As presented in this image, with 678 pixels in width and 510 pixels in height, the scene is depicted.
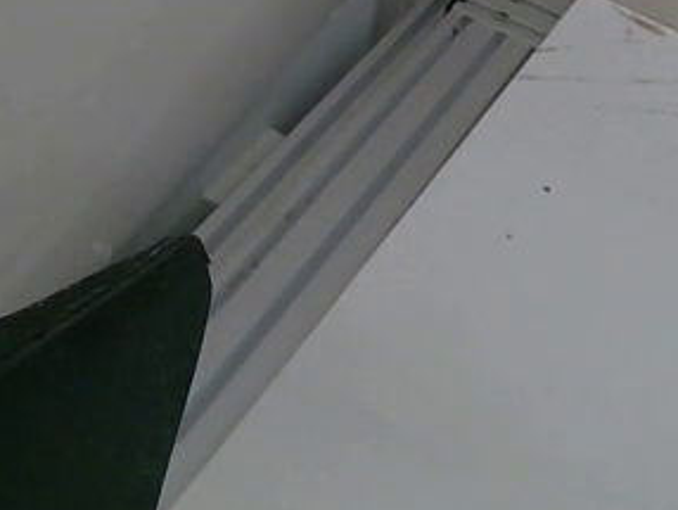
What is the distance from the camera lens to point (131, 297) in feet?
0.411

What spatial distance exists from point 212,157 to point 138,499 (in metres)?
0.539

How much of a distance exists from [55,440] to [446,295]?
1.389 ft

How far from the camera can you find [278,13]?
2.112 feet

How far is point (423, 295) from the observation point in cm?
52.0

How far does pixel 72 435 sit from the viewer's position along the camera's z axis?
11.1 cm

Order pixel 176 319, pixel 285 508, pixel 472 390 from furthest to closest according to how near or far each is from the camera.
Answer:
1. pixel 472 390
2. pixel 285 508
3. pixel 176 319

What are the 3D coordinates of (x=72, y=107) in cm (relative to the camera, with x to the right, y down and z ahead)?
(-13.0, -7.4, 48.1)

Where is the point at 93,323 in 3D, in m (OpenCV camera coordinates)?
(-0.028, 0.008, 0.115)

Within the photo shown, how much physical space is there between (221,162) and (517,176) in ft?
0.681

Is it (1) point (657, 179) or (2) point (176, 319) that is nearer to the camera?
(2) point (176, 319)

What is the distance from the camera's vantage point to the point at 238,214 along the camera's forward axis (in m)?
0.587

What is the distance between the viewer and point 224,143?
66.4 centimetres

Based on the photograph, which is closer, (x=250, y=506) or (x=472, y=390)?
(x=250, y=506)

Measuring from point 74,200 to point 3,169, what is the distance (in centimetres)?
7.5

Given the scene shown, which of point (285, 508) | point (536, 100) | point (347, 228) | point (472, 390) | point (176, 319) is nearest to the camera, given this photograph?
point (176, 319)

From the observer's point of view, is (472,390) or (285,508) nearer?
(285,508)

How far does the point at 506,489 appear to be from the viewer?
45.6 cm

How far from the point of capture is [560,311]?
51.8cm

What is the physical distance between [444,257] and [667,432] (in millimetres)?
156

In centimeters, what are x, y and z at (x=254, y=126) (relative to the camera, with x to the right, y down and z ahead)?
(-6.1, -9.6, 70.4)

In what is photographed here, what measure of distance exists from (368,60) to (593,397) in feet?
1.047

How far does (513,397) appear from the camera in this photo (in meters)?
0.486
